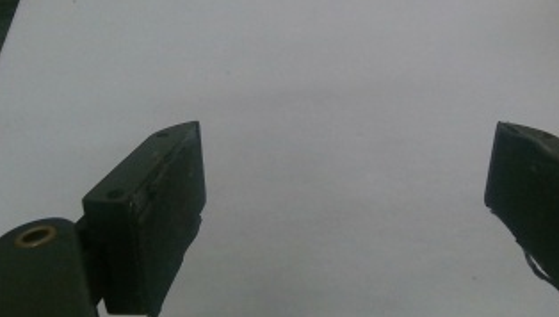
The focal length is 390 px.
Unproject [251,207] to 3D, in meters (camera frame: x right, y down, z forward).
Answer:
(-0.010, 0.018, 0.146)

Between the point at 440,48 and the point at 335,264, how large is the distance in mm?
126

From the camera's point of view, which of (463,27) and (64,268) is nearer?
(64,268)

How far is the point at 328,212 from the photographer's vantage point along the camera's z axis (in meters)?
0.14

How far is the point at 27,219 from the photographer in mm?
144

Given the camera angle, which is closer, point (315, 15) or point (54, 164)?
point (54, 164)

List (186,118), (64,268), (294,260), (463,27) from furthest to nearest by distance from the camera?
(463,27) → (186,118) → (294,260) → (64,268)

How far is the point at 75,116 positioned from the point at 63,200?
1.54 inches

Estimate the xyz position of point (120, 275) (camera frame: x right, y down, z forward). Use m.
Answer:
(-0.028, 0.021, 0.072)

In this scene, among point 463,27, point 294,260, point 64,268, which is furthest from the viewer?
point 463,27

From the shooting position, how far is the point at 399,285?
13.1 cm

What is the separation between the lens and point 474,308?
0.13m

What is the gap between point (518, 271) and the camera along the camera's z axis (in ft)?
0.44

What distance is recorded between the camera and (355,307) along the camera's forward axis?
5.04 inches

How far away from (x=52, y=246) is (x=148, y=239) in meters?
0.01

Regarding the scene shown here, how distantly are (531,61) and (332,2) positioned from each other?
110 mm

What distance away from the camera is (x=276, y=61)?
0.18 m

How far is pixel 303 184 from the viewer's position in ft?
0.50

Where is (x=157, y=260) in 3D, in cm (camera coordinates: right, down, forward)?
(-2.3, 1.9, 7.6)

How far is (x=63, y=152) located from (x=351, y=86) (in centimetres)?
12.5

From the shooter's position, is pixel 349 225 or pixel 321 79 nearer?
pixel 349 225

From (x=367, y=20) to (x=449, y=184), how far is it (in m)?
0.10

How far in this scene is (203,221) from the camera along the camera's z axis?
144 mm
